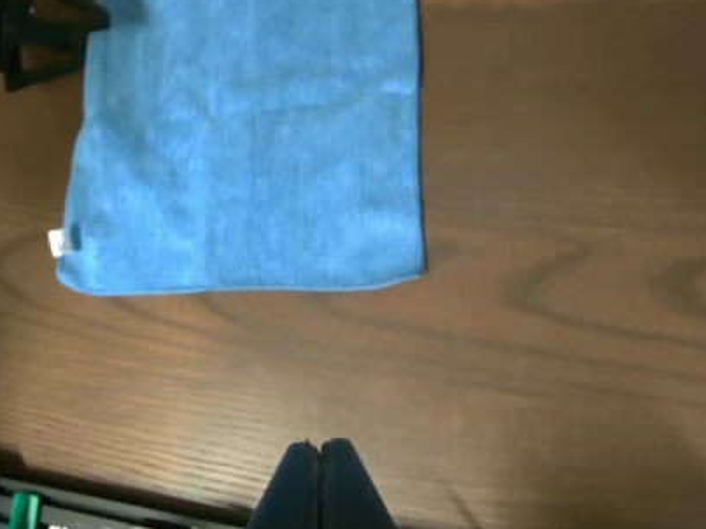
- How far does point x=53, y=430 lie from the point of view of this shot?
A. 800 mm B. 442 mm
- B. 442 mm
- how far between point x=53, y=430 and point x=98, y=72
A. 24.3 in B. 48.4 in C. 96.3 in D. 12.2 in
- D. 12.2 in
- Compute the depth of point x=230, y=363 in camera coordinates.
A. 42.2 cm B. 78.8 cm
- A. 42.2 cm
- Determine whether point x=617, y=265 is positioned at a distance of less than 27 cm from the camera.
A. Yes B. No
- B. No
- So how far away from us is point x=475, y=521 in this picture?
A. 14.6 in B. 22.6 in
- A. 14.6 in
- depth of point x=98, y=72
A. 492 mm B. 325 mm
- A. 492 mm
